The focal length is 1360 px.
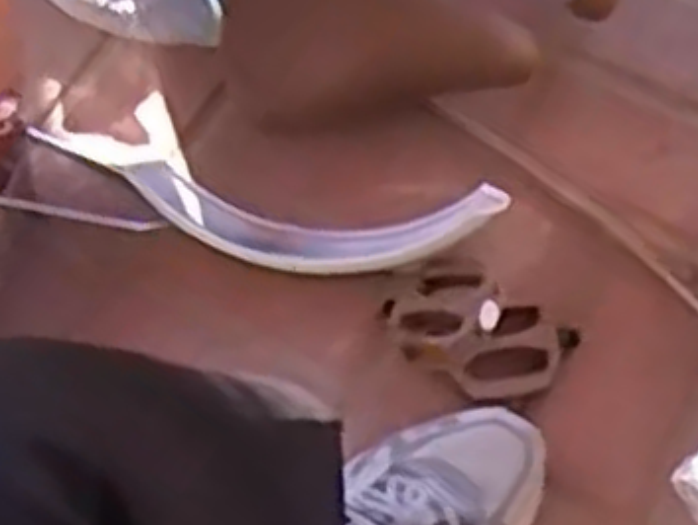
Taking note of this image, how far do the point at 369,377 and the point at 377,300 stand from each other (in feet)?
0.172

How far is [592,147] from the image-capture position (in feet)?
3.136

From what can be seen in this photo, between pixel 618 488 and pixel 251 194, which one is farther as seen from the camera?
pixel 251 194

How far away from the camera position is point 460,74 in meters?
0.909

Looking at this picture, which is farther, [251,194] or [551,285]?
[251,194]

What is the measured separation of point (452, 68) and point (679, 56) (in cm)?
20.5

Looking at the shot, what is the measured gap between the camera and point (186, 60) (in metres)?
0.968

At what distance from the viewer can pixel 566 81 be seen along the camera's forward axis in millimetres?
982

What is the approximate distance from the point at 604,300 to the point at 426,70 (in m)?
0.195

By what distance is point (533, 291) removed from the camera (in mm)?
901

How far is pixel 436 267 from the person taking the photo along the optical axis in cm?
91.0

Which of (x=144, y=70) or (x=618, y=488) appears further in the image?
(x=144, y=70)

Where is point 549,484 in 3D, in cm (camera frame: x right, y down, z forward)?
(12.6, 13.9, 86.4)

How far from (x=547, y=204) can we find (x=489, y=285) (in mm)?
97

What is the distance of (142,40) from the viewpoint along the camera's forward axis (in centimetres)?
98.6

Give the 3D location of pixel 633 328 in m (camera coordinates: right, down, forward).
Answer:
(0.190, 0.044, 0.903)

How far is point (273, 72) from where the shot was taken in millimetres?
948

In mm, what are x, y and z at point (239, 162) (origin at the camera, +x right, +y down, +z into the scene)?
(-79, -72, 990)

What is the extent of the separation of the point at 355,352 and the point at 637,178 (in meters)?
0.232

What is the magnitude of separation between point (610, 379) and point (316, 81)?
284 millimetres

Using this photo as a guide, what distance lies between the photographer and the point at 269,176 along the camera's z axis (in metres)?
0.989
